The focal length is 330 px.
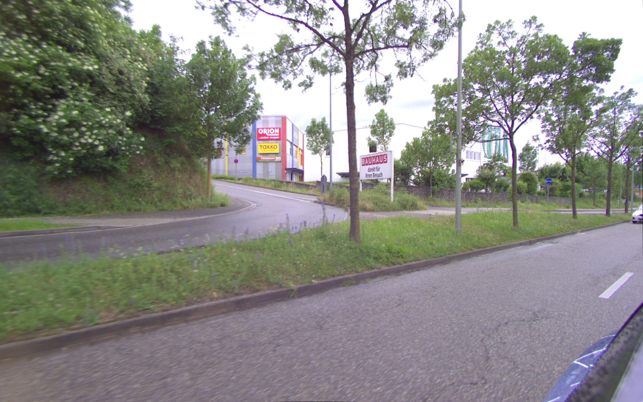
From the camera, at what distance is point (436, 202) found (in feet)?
87.6

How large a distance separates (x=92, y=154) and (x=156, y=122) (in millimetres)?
3625

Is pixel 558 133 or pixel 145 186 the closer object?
pixel 145 186

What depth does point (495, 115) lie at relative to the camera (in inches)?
612

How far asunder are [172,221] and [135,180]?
14.8 feet

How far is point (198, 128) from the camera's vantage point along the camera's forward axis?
18.4 meters

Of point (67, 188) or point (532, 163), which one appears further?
point (532, 163)

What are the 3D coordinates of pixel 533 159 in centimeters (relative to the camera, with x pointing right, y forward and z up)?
(2979, 4579, 496)

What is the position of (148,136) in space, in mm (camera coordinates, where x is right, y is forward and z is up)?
(-7755, 15319, 2668)

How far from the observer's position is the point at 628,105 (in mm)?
24467

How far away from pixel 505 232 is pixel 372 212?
5411mm

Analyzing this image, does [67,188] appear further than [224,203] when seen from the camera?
No

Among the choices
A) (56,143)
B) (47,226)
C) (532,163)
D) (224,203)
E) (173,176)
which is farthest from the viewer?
(532,163)

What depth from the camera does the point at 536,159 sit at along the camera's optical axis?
151ft

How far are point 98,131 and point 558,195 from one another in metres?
53.8

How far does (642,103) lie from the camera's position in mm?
24798

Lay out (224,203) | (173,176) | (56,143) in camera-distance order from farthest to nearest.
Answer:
1. (224,203)
2. (173,176)
3. (56,143)

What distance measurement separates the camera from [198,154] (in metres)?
17.9

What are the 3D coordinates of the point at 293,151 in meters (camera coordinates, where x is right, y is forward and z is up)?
(-4.16, 57.49, 7.67)

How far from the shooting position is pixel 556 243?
40.1 feet

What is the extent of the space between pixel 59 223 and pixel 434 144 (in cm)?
2335

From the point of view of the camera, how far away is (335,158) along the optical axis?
145ft

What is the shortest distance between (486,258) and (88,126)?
535 inches
